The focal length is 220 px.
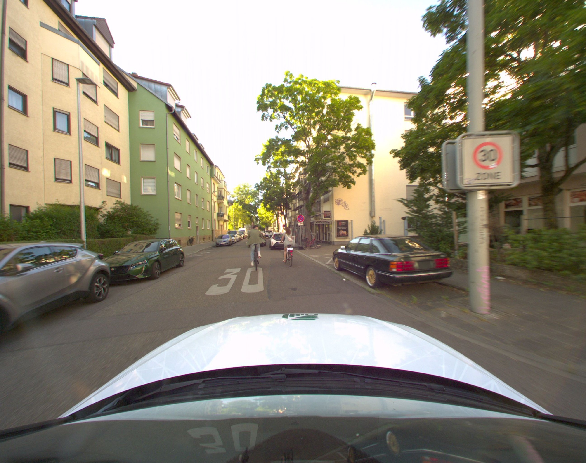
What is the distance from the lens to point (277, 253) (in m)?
15.3

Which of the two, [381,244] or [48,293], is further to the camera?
[381,244]

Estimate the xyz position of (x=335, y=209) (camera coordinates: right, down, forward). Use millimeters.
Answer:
(3587, -1932, 20415)

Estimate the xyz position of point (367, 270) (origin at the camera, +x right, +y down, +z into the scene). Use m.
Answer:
(2.00, 1.12, 6.22)

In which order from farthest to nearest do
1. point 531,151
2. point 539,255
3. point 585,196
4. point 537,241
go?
point 585,196 > point 537,241 > point 539,255 > point 531,151

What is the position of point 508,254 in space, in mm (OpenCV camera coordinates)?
(5686, 647, 5894)

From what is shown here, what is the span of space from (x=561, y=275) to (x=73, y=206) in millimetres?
19919

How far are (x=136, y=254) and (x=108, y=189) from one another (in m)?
13.1

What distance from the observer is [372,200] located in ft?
67.3

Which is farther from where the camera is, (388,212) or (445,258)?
(388,212)

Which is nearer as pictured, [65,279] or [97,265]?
[65,279]

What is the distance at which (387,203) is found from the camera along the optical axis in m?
20.8

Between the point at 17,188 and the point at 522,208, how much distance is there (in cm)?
2653

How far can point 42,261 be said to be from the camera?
4005 millimetres

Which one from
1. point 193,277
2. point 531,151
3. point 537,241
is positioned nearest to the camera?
point 531,151

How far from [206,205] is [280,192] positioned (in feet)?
43.0

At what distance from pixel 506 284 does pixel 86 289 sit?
1015cm

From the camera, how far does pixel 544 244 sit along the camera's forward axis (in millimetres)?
5166

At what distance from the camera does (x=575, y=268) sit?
15.4ft

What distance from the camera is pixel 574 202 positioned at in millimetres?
10912

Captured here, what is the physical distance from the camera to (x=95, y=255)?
17.6 ft

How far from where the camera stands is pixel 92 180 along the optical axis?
13.7m

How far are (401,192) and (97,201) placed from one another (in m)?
24.2
